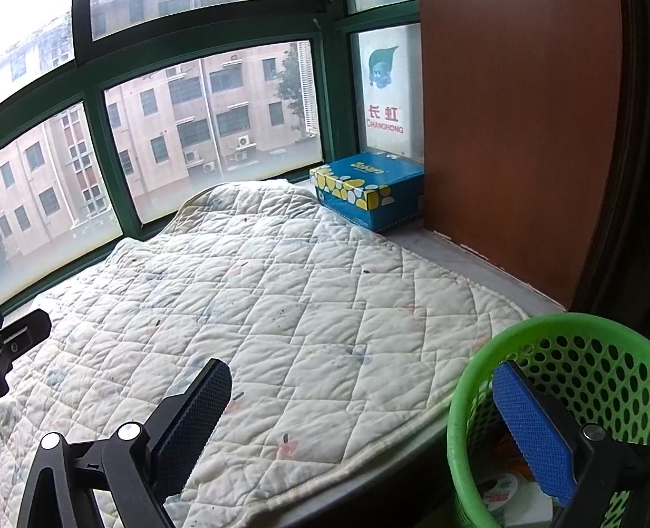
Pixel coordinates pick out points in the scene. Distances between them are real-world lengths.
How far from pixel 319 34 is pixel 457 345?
814 millimetres

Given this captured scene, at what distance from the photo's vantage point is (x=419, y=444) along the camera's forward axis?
25.4cm

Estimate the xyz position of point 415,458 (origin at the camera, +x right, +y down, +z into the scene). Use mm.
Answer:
(78, 178, 250)

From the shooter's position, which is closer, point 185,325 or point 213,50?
point 185,325

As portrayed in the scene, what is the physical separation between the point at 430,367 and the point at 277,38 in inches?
31.57

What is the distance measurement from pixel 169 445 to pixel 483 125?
1.461 feet

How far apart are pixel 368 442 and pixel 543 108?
0.39 metres

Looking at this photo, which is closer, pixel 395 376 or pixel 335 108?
pixel 395 376

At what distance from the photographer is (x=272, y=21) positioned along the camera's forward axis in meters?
0.64

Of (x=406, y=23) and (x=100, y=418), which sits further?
(x=406, y=23)

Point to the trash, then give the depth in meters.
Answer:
[508, 494], 0.246 meters

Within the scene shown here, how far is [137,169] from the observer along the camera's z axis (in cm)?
70.0

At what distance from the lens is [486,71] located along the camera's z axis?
0.32 metres

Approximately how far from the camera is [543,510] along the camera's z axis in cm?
21.2

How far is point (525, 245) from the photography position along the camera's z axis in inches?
14.65

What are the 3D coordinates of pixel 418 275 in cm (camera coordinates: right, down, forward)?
(13.1, 1.6, 44.6)

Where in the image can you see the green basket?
(638, 351)

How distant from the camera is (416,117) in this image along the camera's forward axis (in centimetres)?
95.6

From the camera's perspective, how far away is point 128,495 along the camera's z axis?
4.6 cm
